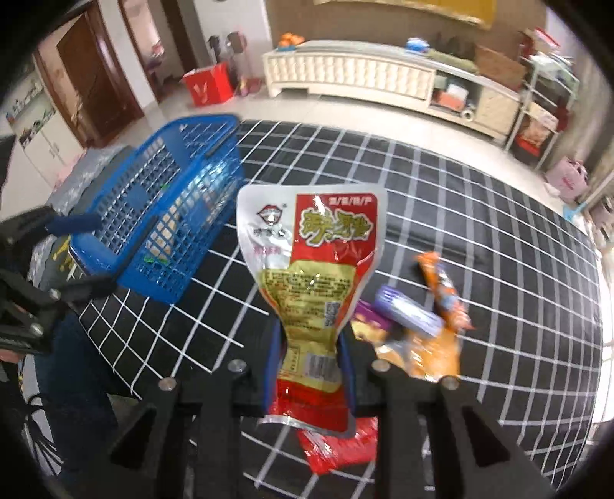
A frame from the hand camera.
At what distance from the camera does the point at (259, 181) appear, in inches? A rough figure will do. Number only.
14
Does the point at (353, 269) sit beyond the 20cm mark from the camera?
no
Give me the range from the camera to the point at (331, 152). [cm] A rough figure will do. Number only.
37
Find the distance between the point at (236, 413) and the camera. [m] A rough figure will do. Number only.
0.06
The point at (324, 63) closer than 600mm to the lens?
no
